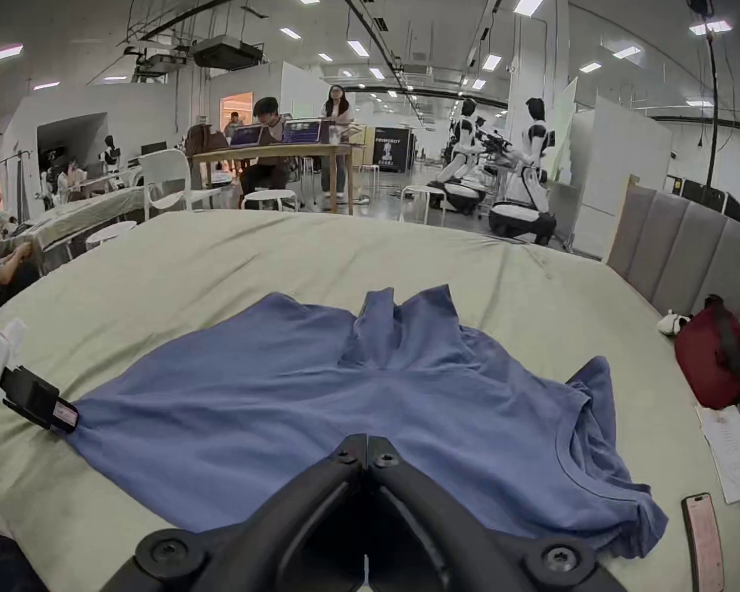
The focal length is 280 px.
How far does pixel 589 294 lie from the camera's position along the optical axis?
59.7cm

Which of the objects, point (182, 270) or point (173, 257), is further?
point (173, 257)

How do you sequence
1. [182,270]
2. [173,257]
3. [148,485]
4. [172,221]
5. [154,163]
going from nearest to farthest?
[148,485] → [182,270] → [173,257] → [172,221] → [154,163]

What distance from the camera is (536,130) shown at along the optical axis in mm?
2115

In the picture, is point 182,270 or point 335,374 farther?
point 182,270

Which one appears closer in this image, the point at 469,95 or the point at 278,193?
the point at 278,193

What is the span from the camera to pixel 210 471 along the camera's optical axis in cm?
19.0

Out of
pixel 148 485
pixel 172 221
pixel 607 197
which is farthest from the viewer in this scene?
pixel 607 197

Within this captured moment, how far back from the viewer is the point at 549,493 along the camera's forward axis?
168 mm

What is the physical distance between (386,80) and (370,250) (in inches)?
315.15

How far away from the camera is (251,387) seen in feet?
0.92

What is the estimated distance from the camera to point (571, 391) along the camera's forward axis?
275 mm

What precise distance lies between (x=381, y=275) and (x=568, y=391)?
404 mm

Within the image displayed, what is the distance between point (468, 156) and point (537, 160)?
3.830 ft

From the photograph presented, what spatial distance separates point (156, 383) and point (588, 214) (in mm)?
3416

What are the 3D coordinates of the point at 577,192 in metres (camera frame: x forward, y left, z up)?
(2.414, -2.245, 1.159)

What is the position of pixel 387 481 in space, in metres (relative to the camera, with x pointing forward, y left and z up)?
(0.073, -0.005, -0.056)

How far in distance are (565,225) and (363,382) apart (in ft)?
11.24

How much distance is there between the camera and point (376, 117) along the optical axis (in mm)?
6791

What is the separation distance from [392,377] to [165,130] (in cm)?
826.0

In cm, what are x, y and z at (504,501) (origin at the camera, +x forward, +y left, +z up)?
(17.7, -11.4, -17.1)

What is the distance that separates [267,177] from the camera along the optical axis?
2.44 m

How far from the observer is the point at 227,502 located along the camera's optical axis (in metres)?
0.17
